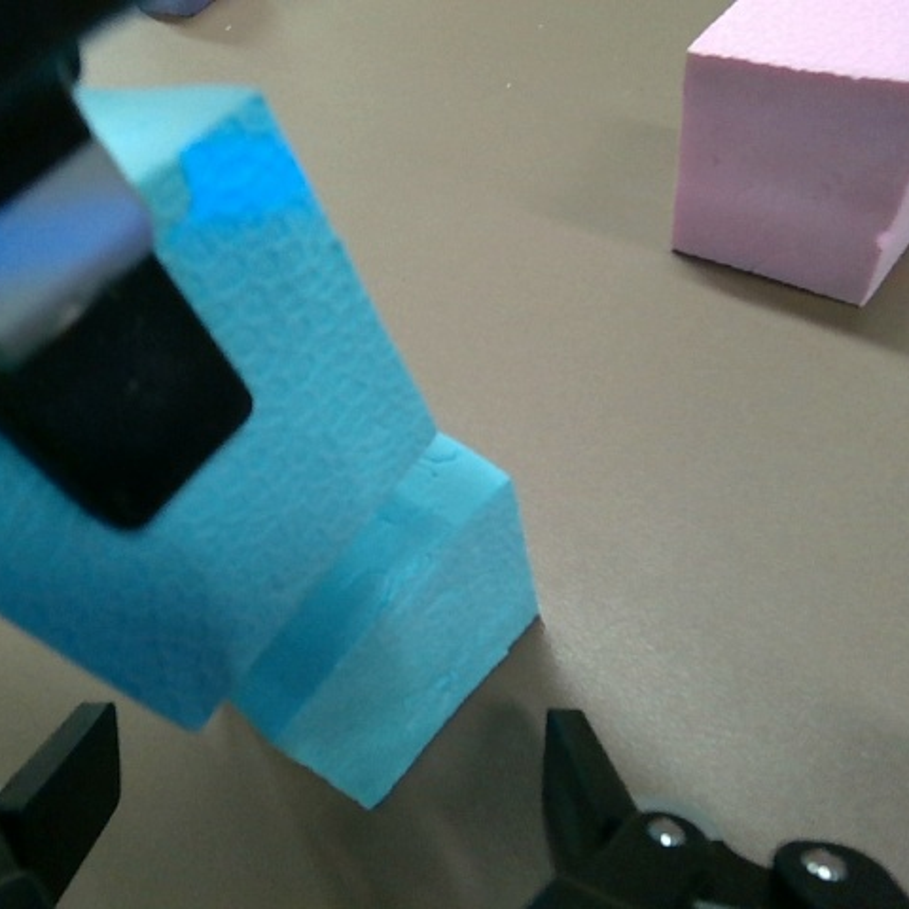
(1) In 3D, how far are the fingertips from the block @ column 830, row 118?
Solution: Around 18.5 cm to the block @ column 830, row 118.
